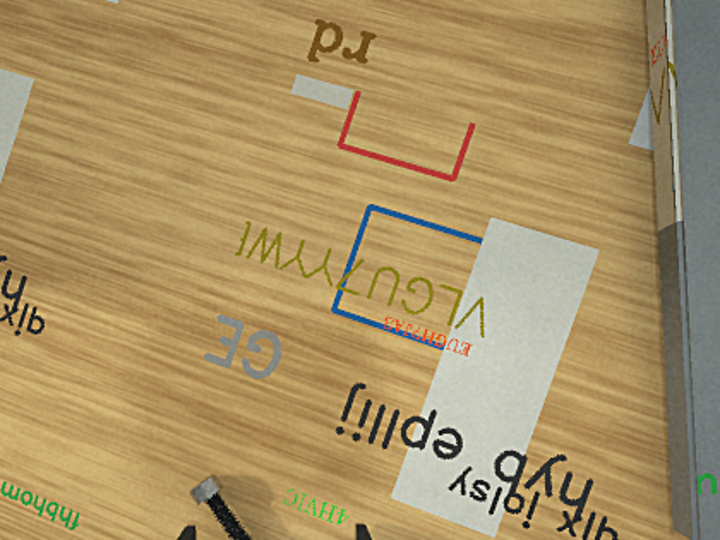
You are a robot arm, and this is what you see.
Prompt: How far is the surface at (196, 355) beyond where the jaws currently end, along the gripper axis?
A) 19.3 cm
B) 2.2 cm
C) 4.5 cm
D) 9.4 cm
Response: B) 2.2 cm

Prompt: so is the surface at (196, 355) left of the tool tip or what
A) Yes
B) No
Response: A) Yes

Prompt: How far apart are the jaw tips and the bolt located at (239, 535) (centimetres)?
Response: 0.9 cm

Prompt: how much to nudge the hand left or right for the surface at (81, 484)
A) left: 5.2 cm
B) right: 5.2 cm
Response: A) left: 5.2 cm

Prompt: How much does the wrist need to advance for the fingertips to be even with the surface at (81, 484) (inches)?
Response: 0.5 in

